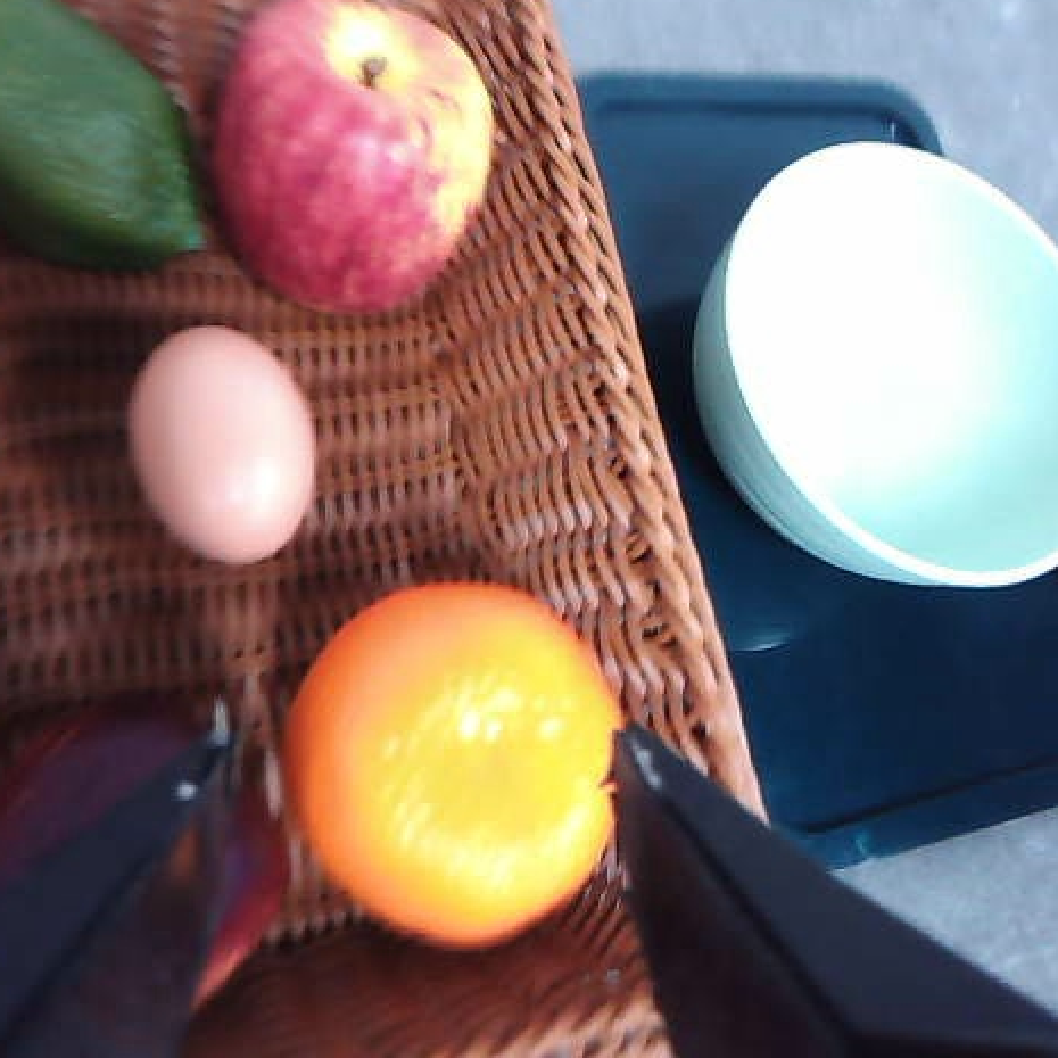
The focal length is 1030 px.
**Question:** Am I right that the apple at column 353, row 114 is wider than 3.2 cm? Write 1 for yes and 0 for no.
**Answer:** 1

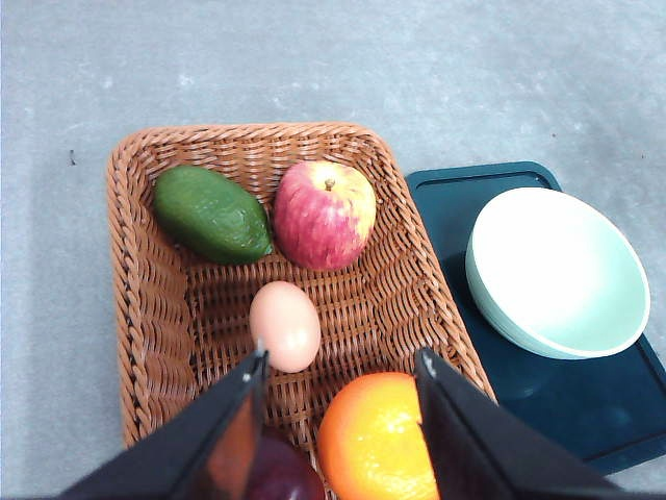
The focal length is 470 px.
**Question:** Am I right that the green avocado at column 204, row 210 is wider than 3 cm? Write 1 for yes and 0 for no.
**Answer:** 1

